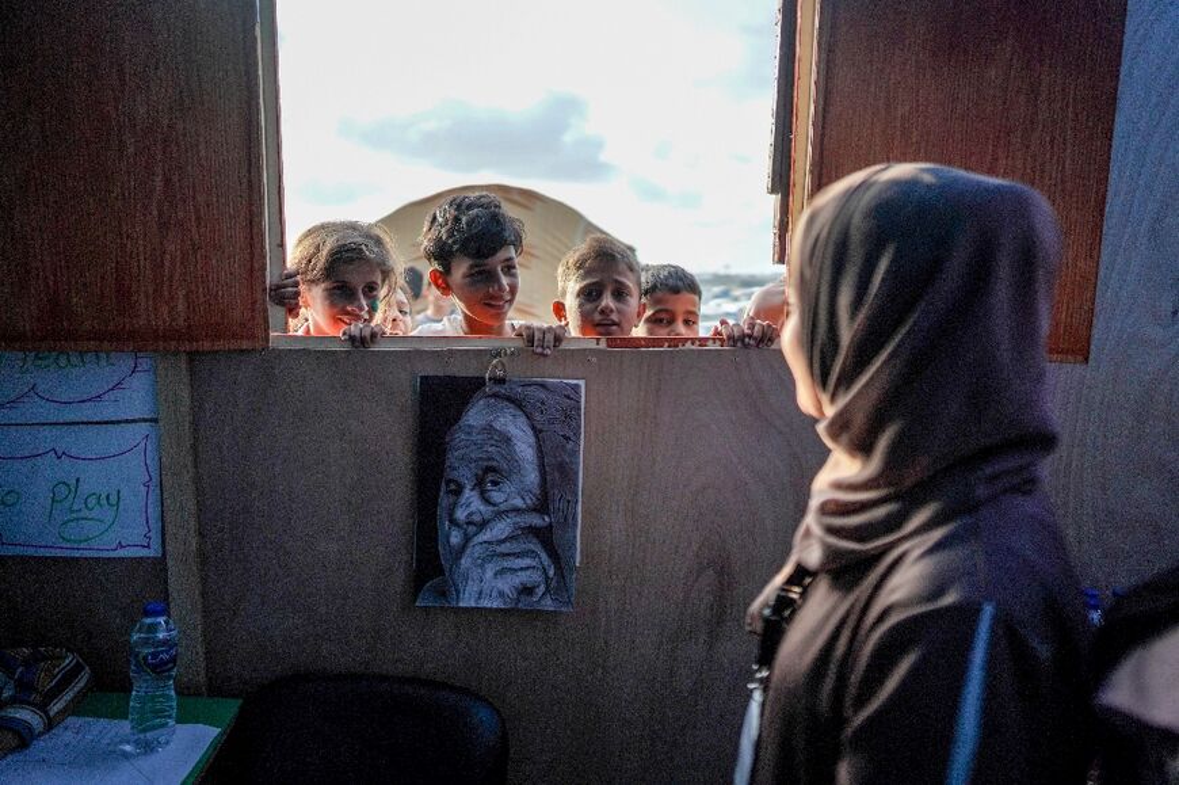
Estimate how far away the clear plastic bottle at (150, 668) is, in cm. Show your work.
Endpoints: (154, 601), (152, 752)
Physical size: about 30.9 cm
Size in the image = sqrt((154 - 152)^2 + (752 - 601)^2) = 151 px
Focal length: about 710 px
Depth = focal length * physical size / size in the image = 710 * 30.9 / 151 = 145.3 cm
